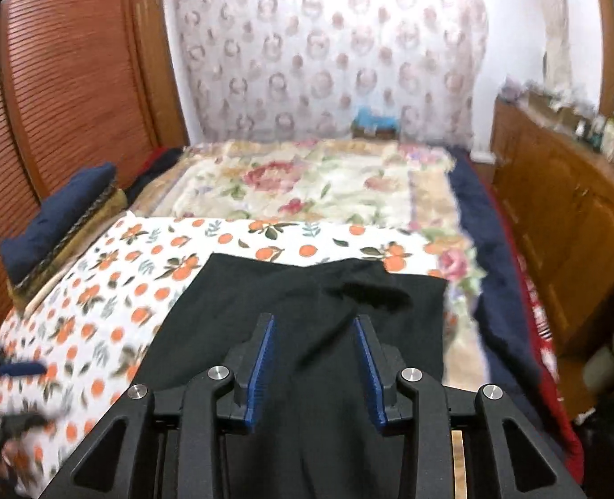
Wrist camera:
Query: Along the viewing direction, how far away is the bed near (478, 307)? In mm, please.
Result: Roughly 512 mm
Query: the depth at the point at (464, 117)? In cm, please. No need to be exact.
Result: Roughly 156 cm
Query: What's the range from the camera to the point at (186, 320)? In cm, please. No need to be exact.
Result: Roughly 24 cm
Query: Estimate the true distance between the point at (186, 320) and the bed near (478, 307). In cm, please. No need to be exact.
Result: Roughly 56 cm
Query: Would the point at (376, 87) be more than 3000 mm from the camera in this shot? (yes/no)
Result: No
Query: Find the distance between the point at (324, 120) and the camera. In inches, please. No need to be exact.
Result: Roughly 74 in
